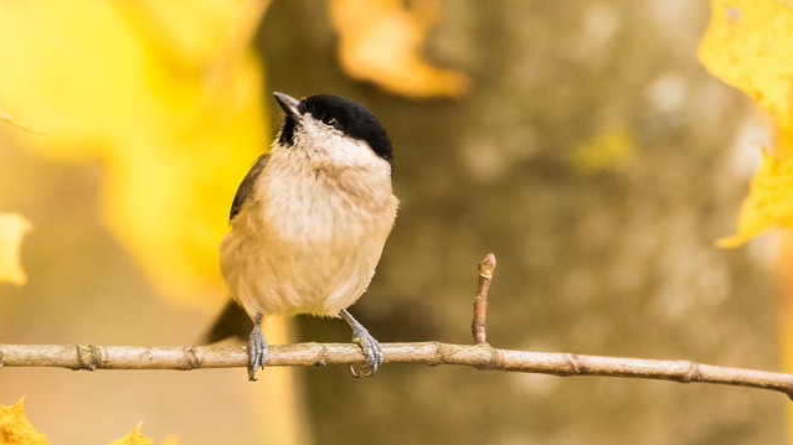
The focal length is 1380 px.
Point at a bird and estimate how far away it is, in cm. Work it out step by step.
Pixel: (308, 223)
Edges: (255, 378), (349, 102)
Size in the image = √((349 − 255)² + (378 − 102)²) = 292 px
Actual size ≈ 7.5 cm
Depth = focal length × actual size ÷ size in the image = 1380 × 7.5 ÷ 292 = 35.4 cm
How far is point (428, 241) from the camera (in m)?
0.362
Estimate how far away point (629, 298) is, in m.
0.359
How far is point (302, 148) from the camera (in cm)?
36.6
